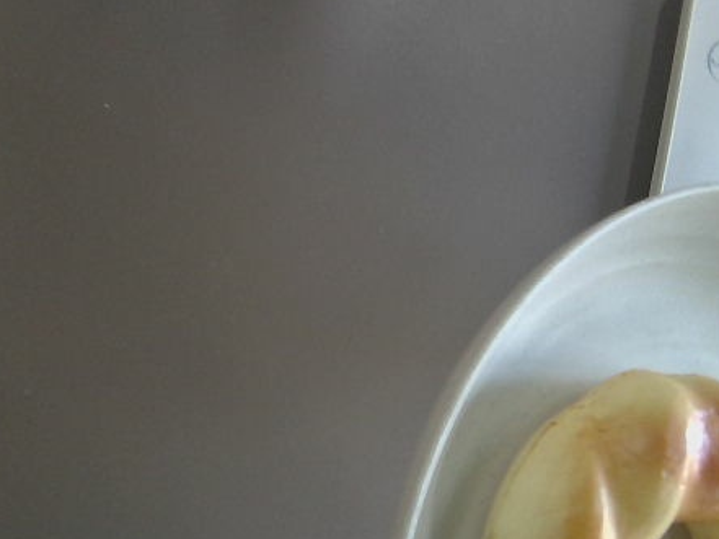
> I need to know: is the point at x=522, y=533 nearer the camera than the point at x=289, y=313 is? Yes or no?
yes
> I need to know: is the point at x=88, y=476 nearer the camera than the point at x=421, y=2 is? Yes or no?
yes
> I need to know: is the point at x=379, y=354 nearer the camera than the point at x=105, y=78 is? Yes or no?
no
